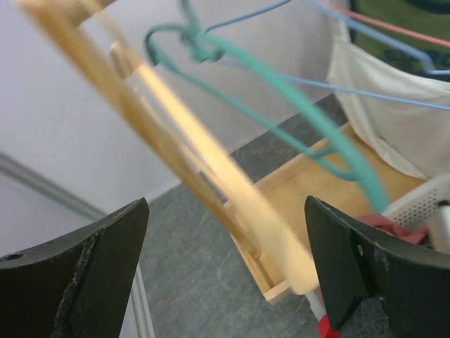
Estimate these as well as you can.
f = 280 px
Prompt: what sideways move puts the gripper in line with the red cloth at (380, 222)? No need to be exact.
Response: Right 10 inches.

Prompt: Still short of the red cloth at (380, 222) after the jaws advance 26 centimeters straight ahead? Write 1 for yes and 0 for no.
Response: 0

